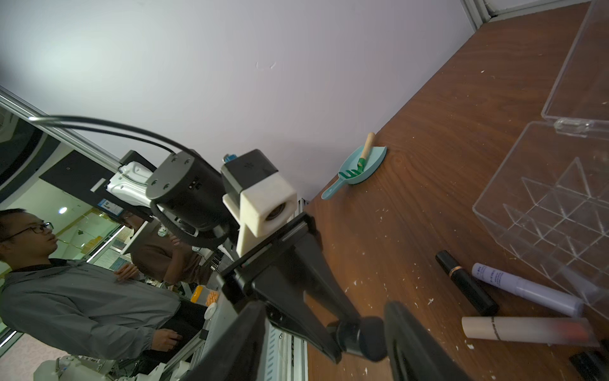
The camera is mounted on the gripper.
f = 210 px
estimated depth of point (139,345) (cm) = 89.4
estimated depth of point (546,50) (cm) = 37.1
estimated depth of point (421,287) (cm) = 30.4
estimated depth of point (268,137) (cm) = 67.0
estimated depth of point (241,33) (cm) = 54.5
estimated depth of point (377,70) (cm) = 62.0
